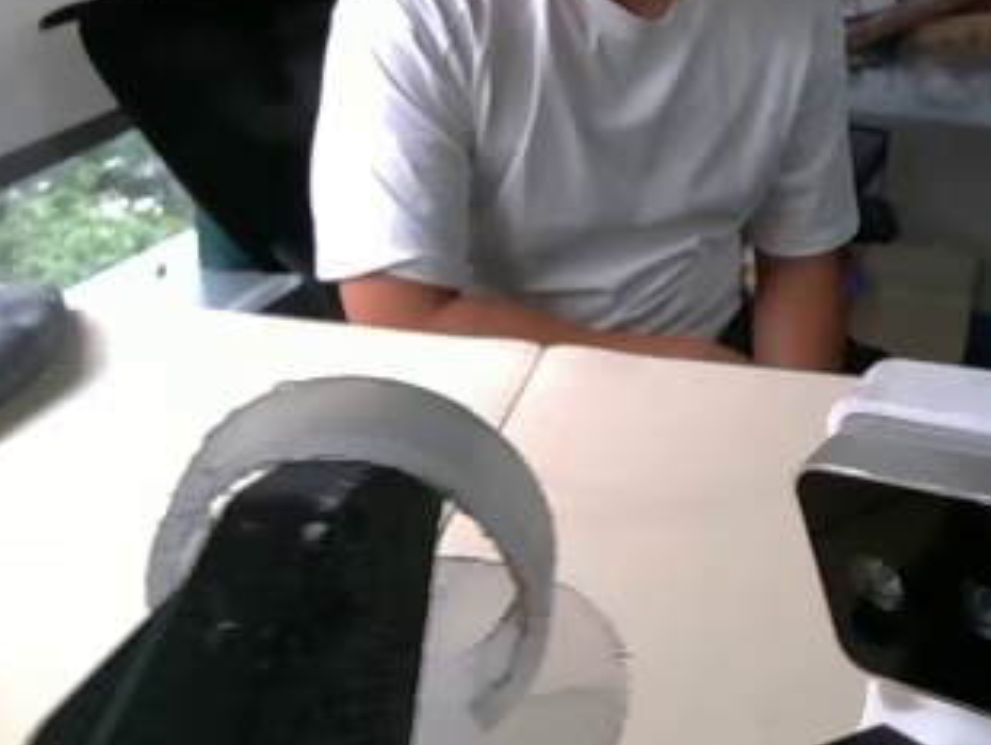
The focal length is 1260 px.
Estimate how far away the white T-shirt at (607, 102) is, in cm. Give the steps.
Real span: about 45.7 cm
Edge pixels: (327, 53), (846, 145)
Span in pixels = sqrt((846 - 327)^2 + (145 - 53)^2) = 527 px
Distance from the camera = focal length * real span / span in pixels = 1260 * 45.7 / 527 = 109.3 cm
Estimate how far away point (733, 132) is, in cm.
106.7
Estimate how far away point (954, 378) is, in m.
0.19
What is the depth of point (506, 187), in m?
1.01
